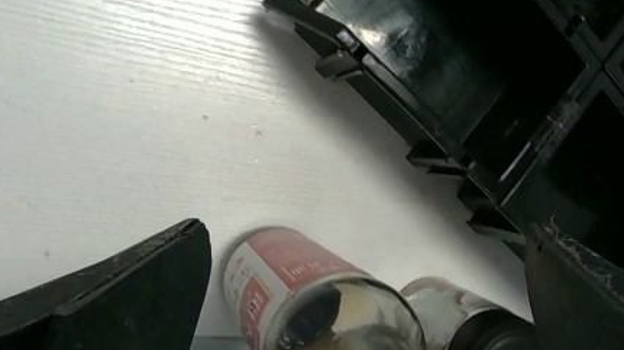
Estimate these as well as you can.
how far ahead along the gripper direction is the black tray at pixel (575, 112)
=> Something like 17.8 centimeters.
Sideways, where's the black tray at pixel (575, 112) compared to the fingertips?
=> Maybe 12.6 centimeters right.
